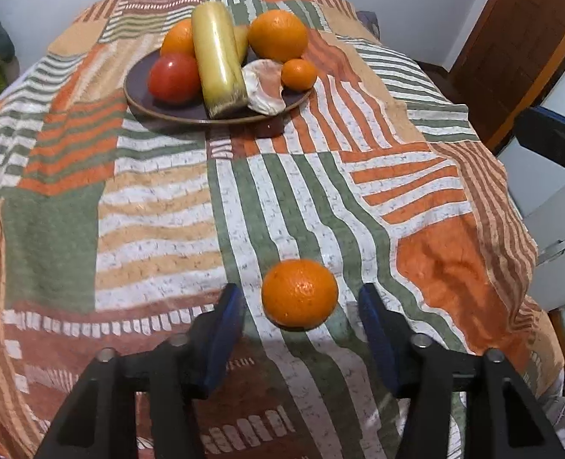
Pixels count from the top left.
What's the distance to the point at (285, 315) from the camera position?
11.2 centimetres
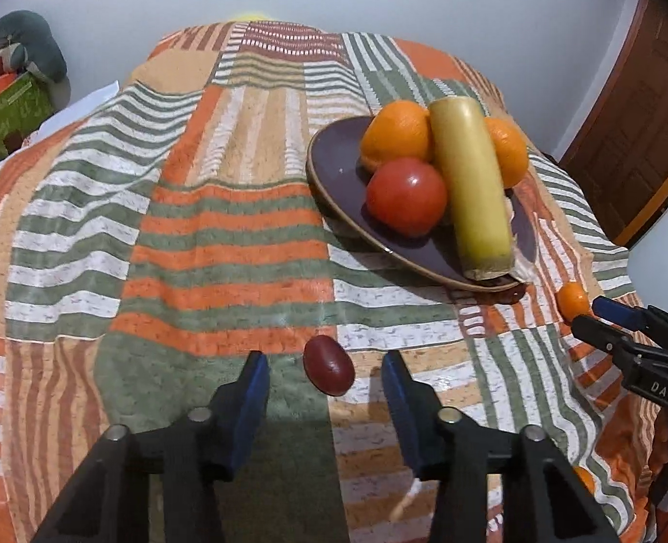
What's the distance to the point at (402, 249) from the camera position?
16.7 centimetres
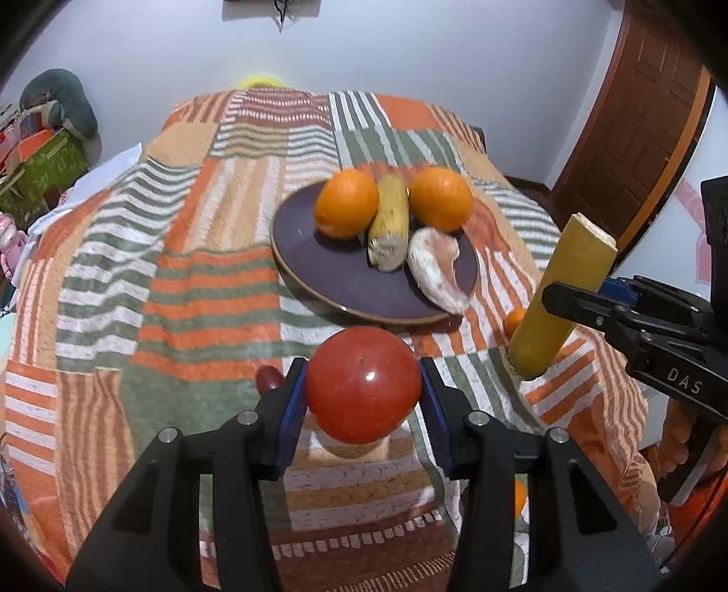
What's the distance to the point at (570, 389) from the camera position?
18.8 centimetres
